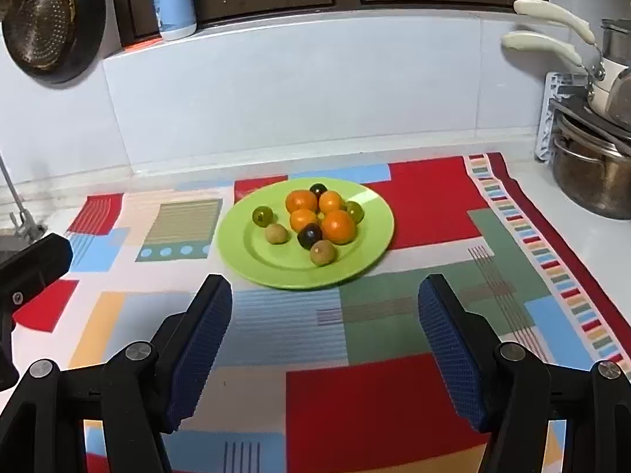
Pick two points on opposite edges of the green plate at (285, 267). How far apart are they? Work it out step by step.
Actual span ≈ 21.7 cm
Edge pixels: (217, 233), (392, 233)
Apparent span = 392 - 217 = 175 px
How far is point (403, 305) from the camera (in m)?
0.339
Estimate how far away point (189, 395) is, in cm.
7.4
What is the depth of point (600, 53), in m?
0.379
